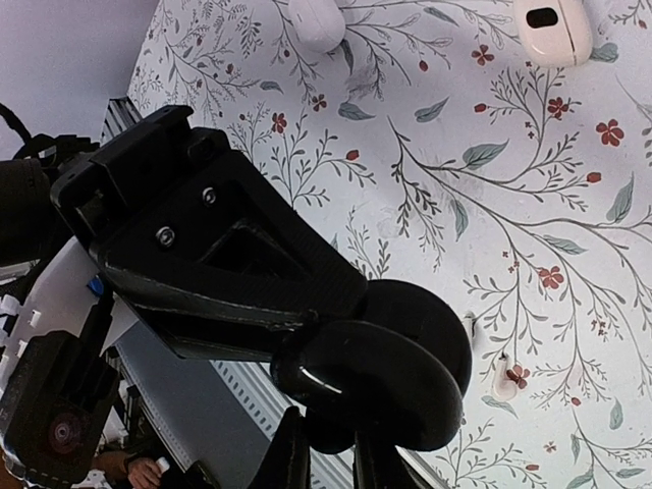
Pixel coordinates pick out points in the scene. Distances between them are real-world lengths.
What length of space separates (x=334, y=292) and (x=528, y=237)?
6.19 inches

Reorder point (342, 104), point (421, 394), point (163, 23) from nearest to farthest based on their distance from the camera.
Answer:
1. point (421, 394)
2. point (342, 104)
3. point (163, 23)

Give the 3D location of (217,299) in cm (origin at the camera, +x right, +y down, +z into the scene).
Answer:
(-3.0, 1.6, 9.2)

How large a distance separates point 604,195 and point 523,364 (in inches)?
4.80

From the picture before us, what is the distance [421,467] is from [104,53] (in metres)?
0.73

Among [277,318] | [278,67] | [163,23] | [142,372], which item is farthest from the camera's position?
[142,372]

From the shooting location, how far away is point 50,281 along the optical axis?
10.1cm

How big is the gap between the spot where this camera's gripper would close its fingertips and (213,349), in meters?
0.05

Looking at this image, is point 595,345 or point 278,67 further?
point 278,67

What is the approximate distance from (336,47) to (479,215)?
0.17 m

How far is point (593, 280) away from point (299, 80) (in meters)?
0.27

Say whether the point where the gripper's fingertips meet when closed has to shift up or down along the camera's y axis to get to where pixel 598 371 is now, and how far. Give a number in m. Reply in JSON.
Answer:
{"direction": "down", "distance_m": 0.032}

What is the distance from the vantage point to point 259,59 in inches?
11.62

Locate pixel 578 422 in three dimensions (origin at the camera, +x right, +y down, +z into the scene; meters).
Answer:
(0.176, 0.126, 0.177)

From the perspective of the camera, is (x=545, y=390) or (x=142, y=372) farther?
(x=142, y=372)

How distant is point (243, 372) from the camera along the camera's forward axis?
1.245 feet

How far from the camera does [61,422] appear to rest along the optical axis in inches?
3.16

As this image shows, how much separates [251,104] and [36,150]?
0.21 metres

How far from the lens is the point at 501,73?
181mm

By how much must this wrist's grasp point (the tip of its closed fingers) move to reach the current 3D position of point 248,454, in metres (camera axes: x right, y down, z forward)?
(-0.113, 0.246, 0.324)

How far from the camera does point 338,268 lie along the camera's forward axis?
0.10 metres

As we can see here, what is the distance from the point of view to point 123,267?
9.3 cm

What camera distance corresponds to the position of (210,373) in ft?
1.40

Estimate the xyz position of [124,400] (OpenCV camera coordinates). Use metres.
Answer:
(-0.515, 0.403, 0.717)

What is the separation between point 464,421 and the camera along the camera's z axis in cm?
23.1

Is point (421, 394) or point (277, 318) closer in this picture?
point (421, 394)

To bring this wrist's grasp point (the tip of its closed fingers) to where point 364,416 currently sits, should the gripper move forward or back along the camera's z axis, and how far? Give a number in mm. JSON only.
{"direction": "back", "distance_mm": 27}
